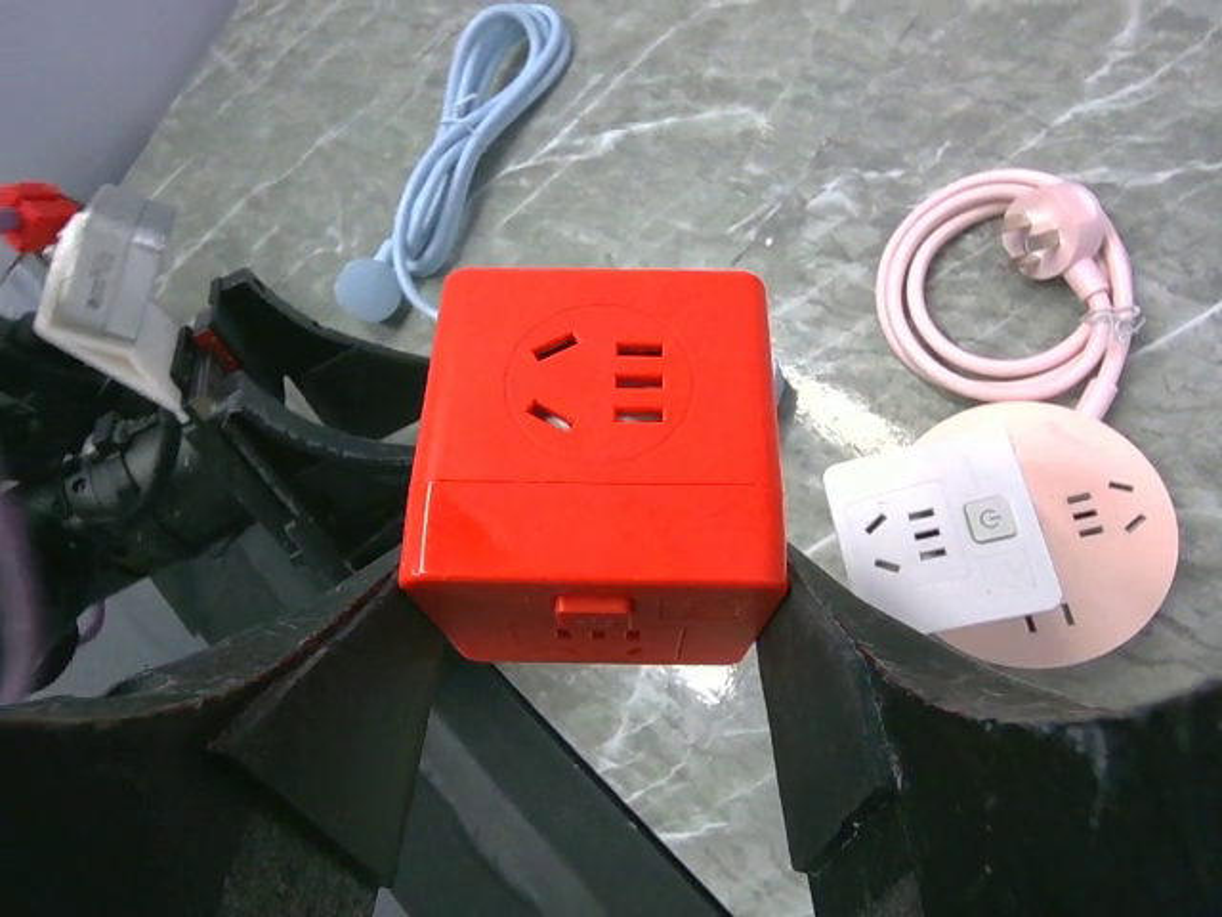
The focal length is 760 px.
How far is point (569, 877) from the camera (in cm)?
34.0
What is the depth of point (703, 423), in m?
0.120
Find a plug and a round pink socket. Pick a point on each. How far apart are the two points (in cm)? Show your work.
Plug: pixel (1054, 228), depth ~ 29.3 cm
Round pink socket: pixel (1104, 511), depth ~ 26.9 cm
Offset in the image plane ~ 10.9 cm
Depth offset = 29.3 - 26.9 = 2.4 cm
Total distance = sqrt(offset in the image plane**2 + depth offset**2) = sqrt(10.9**2 + 2.4**2) = 11.2 cm
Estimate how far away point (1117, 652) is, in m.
0.282
